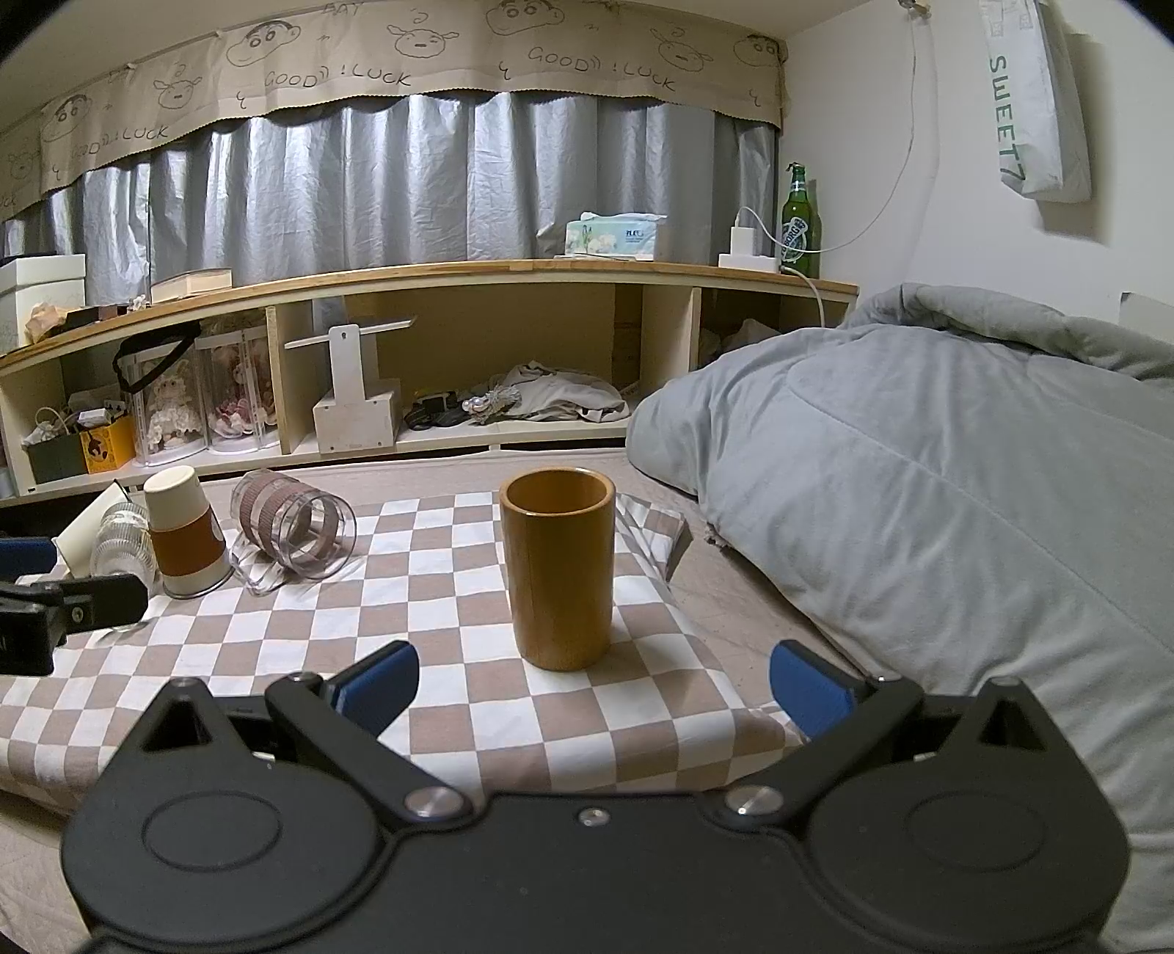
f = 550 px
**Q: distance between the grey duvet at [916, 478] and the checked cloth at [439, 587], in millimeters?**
417 mm

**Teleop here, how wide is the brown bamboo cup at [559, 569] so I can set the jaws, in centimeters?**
6.9 cm

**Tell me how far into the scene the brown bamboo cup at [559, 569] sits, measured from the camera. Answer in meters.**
0.319 m

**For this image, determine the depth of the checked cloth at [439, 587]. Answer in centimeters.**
43.6 cm

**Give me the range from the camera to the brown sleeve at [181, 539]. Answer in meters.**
0.380 m

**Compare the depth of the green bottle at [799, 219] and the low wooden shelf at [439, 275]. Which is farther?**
the green bottle

